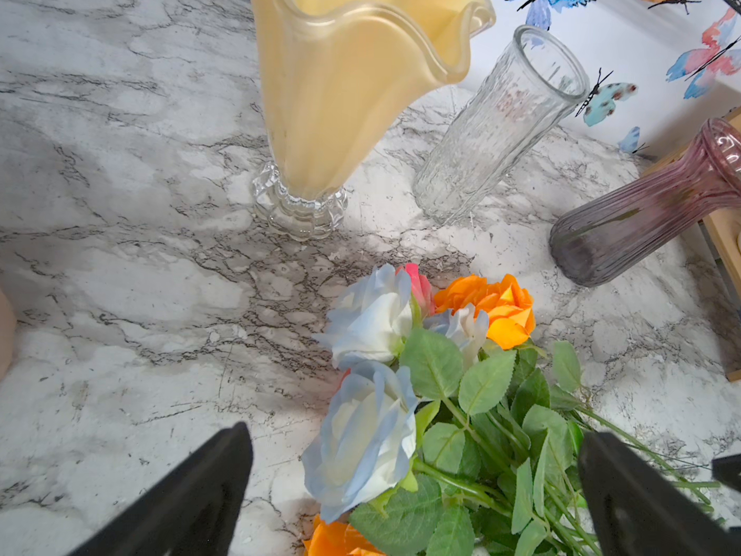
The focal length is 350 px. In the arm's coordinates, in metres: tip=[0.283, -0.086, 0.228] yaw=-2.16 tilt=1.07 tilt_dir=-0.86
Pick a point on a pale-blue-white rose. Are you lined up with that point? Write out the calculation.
Pale-blue-white rose: pixel (368, 438)
Going straight down, the gripper lands at: (316, 458)
Error right in the picture ≈ 0.020 m
Error up in the picture ≈ 0.008 m
Picture right, in the arm's axes = (cos(yaw), sin(yaw)) = (cos(-2.16), sin(-2.16)) = (-0.556, -0.831)
Picture up, in the arm's axes = (-sin(yaw), cos(yaw)) = (0.831, -0.556)
Move = error right × picture right + error up × picture up = 0.020 × (-0.556, -0.831) + 0.008 × (0.831, -0.556) = (-0.004, -0.021) m
New position = tip + move = (0.283, -0.086) + (-0.004, -0.021) = (0.279, -0.107) m
Length of the move = √((-0.004)² + (-0.021)²) = 0.021 m
Lined up (within 0.02 m)? 0.021 ≥ 0.02, so no
